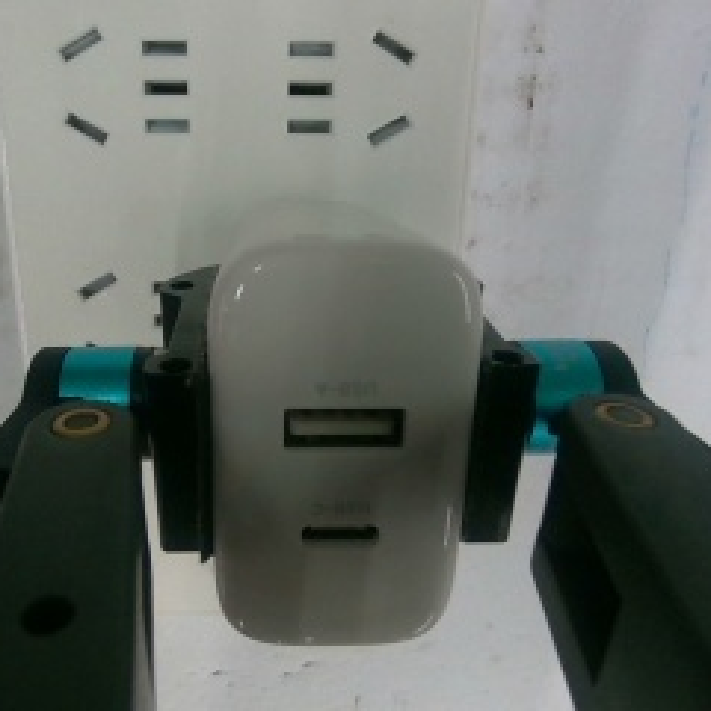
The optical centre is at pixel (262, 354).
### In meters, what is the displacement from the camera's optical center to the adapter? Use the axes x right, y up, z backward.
0.010, 0.004, -0.077

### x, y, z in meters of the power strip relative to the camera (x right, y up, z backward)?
-0.013, 0.043, -0.113

